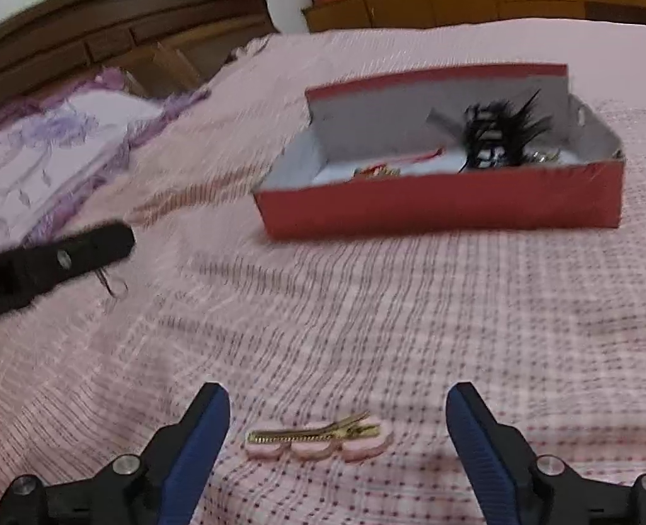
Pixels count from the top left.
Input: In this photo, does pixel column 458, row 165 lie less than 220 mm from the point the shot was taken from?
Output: Nope
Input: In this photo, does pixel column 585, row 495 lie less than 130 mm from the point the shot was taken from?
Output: Yep
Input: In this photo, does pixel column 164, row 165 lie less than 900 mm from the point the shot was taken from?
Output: Yep
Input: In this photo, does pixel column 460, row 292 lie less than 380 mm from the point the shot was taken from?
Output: Yep
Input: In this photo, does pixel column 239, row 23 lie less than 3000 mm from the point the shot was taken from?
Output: Yep
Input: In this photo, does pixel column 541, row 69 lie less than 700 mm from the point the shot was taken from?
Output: Yep
